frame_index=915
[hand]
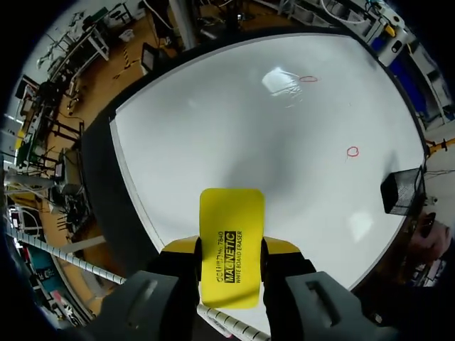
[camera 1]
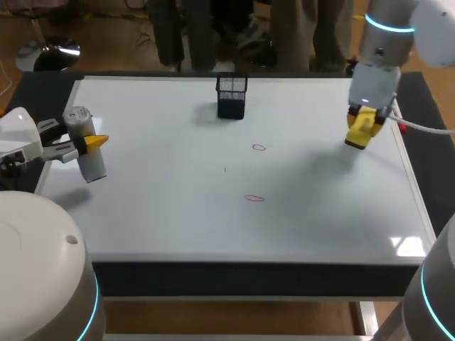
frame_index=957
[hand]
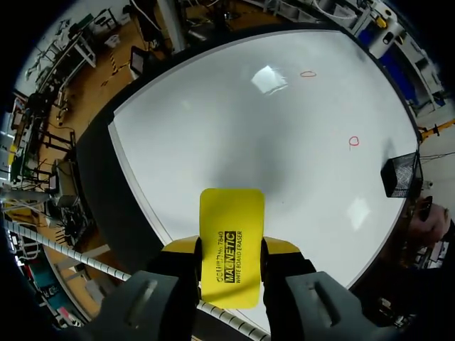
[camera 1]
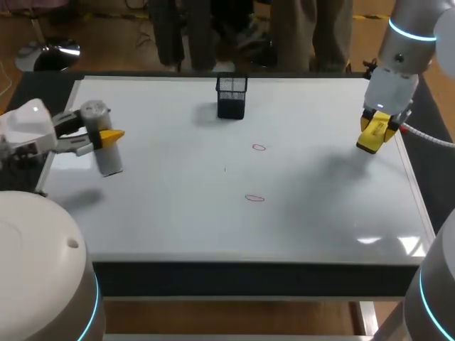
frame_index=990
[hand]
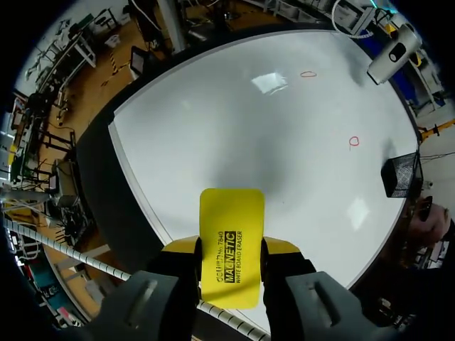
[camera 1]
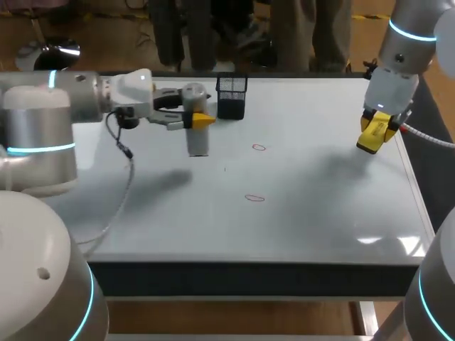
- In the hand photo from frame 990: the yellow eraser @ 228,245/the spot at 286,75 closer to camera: the yellow eraser @ 228,245
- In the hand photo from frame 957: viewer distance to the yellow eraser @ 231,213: 9.9 centimeters
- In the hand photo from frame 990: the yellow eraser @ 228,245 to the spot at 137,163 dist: 19.3 centimeters
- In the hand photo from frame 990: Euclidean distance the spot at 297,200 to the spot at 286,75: 22.2 centimeters
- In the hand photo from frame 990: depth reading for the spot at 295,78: 22.0 centimeters
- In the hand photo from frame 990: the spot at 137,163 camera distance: 20.2 centimeters
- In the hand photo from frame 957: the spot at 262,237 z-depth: 9.4 centimeters
